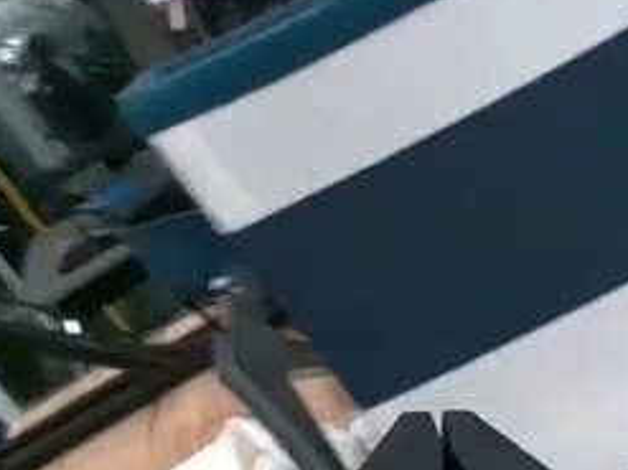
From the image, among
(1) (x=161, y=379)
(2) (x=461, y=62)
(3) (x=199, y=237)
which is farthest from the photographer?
(1) (x=161, y=379)

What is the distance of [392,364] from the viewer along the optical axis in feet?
0.704

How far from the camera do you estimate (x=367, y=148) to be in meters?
0.196

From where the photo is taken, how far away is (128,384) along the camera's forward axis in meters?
0.854

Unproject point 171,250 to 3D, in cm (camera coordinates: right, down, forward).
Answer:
(-5.1, 0.6, 30.7)

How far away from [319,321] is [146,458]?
0.554 meters

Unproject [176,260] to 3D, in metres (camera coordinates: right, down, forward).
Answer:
(-0.050, 0.010, 0.308)

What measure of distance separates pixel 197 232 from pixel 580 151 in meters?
0.142

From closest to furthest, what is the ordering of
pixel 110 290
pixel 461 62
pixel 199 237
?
pixel 461 62 < pixel 199 237 < pixel 110 290

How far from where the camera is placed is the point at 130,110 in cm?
19.5

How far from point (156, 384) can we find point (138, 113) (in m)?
0.679

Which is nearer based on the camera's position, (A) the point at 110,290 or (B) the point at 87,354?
(B) the point at 87,354

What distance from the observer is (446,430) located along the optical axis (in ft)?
0.316

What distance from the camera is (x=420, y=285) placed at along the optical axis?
209 millimetres

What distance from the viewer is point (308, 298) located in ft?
0.683

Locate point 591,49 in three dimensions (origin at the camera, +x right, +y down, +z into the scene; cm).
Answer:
(6.5, -4.3, 19.3)

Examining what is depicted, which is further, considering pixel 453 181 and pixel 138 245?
pixel 138 245

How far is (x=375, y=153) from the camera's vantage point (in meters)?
0.197

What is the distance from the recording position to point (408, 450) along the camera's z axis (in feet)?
0.290

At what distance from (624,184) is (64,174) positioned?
3.744 m

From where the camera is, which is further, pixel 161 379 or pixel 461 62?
pixel 161 379

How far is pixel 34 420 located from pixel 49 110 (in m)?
2.976

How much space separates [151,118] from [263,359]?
0.149 m
